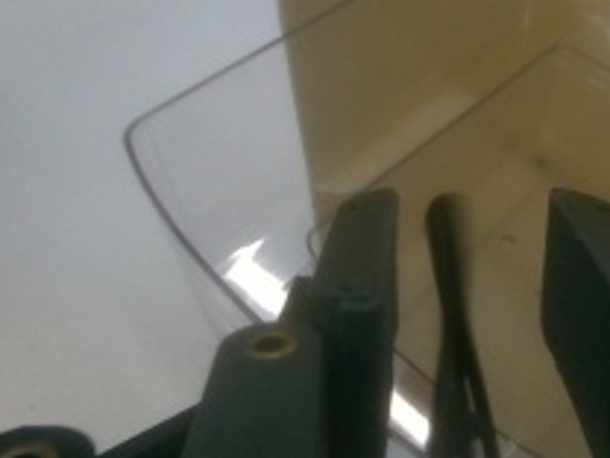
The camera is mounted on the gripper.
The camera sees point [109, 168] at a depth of 14.8 in.
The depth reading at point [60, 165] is 15.0 in.
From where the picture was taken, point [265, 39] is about 17.1 in away.
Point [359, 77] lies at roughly 7.4 in from the camera.
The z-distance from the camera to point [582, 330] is 3.2 in.
